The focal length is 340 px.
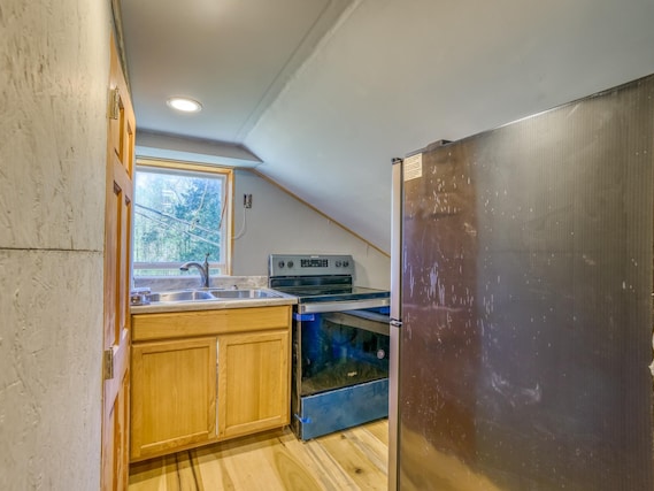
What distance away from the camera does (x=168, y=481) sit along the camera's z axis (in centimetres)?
173

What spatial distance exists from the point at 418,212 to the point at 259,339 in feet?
4.70

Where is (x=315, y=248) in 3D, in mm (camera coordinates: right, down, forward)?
(-109, 31, 3039)

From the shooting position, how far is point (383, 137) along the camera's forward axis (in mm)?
1753

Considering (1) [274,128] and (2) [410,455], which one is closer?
(2) [410,455]

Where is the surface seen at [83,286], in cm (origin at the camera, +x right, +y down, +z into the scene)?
(-48, 8, 64)

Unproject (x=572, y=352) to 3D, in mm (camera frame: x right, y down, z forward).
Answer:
(482, 210, 674)

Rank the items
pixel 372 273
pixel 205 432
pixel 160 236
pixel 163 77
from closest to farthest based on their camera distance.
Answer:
1. pixel 163 77
2. pixel 205 432
3. pixel 160 236
4. pixel 372 273

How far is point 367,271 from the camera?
10.6ft

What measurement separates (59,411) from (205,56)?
1429mm

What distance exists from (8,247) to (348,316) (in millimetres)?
2095

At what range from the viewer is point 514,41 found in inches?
42.4

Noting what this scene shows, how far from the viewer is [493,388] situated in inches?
32.3

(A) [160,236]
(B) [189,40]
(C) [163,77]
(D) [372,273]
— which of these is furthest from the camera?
(D) [372,273]

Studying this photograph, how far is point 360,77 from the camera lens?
1.46 meters

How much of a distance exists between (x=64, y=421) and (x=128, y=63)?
4.98 ft

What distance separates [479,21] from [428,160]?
48 cm

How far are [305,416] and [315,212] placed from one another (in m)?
1.66

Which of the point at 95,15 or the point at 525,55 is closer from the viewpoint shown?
the point at 95,15

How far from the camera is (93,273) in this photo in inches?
29.0

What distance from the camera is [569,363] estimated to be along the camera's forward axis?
681 millimetres

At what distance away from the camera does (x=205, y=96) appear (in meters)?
1.78

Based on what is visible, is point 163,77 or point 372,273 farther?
point 372,273
